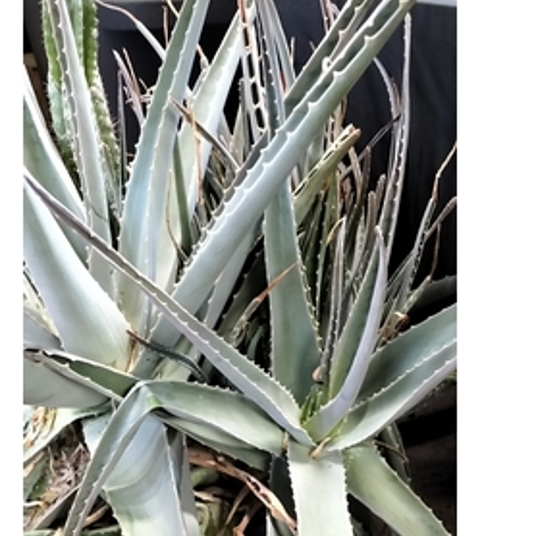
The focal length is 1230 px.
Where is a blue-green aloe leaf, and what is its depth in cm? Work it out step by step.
Pixel: (197, 334)
Edge pixels: (26, 178), (309, 438)
Span in the image = √((309 − 26)² + (438 − 178)²) = 384 px
Physical span ≈ 56.2 cm
Depth = focal length × physical span ÷ span in the image = 1230 × 56.2 ÷ 384 = 180.0 cm
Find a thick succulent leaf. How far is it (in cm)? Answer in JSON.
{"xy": [301, 130], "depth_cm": 156.7}
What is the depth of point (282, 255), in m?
1.82
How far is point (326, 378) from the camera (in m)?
1.92
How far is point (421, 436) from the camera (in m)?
2.85
